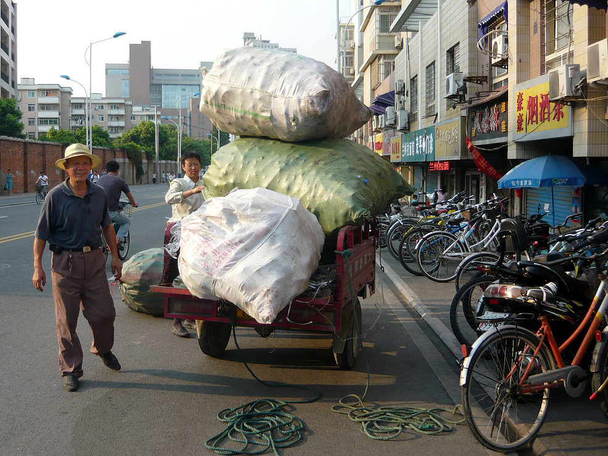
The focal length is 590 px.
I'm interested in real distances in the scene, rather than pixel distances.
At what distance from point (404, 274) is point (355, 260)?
5853 millimetres

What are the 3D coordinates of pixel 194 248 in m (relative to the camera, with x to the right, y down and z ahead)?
(-0.75, 0.14, 4.04)

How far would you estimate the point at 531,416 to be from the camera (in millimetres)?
3688

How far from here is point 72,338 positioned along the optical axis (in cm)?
463

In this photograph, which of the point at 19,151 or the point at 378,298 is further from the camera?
the point at 19,151

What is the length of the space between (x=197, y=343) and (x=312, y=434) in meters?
2.37

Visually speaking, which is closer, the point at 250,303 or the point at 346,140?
the point at 250,303

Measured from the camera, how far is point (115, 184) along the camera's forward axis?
375 inches

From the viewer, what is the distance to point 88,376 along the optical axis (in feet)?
15.8

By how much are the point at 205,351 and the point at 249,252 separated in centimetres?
176

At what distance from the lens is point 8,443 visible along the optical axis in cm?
354

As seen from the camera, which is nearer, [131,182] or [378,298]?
[378,298]

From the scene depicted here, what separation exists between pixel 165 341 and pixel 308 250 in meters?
2.38

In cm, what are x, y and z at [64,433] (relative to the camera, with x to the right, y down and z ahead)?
(-150, 129, 369)

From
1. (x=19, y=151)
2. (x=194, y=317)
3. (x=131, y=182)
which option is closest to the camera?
(x=194, y=317)

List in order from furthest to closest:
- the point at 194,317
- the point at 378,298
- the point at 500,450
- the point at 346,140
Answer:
the point at 378,298
the point at 346,140
the point at 194,317
the point at 500,450

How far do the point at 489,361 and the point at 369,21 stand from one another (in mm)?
41232

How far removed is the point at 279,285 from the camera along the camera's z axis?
12.5ft

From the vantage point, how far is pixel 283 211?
4.12m

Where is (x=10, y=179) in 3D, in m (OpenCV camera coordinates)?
(-17.69, -2.94, 35.49)

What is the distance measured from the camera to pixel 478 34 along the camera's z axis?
53.3ft

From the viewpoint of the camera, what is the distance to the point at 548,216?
1263 cm

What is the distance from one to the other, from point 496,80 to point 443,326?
1048 cm
